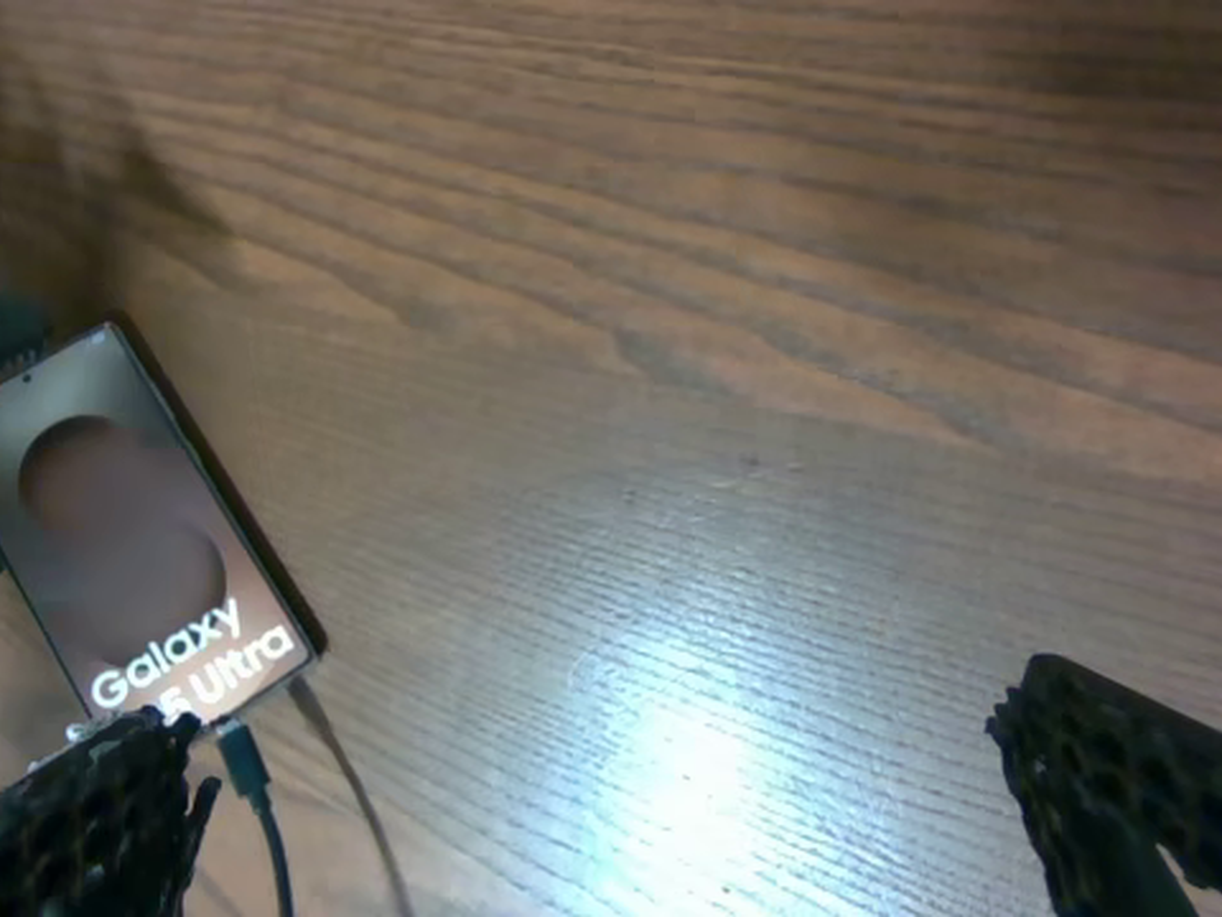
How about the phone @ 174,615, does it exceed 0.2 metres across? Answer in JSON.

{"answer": false}

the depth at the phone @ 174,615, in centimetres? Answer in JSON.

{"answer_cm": 31.1}

